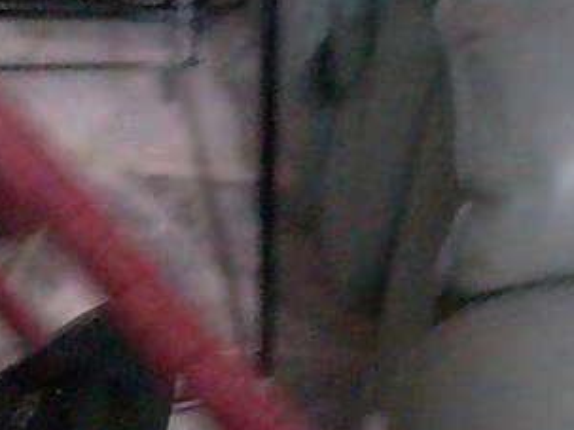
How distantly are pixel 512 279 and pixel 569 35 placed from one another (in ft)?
0.519

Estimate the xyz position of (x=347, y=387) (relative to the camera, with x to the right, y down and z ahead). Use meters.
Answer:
(0.071, 0.202, 0.878)

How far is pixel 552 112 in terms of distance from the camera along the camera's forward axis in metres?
0.460

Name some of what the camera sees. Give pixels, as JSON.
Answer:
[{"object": "red hanger", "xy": [180, 336]}]

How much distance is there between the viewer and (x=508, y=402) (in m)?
0.447

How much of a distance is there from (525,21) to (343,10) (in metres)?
0.256

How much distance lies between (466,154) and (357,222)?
13.81 inches

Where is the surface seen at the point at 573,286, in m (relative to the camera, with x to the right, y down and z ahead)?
(0.186, 0.047, 0.482)

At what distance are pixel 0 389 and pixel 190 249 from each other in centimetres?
93.9

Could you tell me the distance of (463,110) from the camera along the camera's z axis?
1.610ft

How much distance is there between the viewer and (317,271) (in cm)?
98.3

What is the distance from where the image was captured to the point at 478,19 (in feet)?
1.657

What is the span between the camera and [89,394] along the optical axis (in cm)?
7.6

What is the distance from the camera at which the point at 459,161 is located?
0.487m

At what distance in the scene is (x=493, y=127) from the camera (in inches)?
18.57
